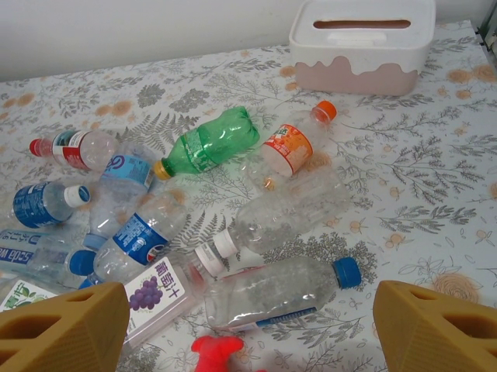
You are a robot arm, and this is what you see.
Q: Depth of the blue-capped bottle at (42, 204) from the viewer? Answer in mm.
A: 421 mm.
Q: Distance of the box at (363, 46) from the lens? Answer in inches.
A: 15.9 in from the camera.
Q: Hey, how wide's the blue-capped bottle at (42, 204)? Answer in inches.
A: Around 2.4 in across.
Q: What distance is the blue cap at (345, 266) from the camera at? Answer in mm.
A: 312 mm from the camera.
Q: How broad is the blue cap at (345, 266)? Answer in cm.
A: Around 2.3 cm across.
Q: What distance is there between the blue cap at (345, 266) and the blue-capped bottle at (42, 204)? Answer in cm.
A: About 40.6 cm.
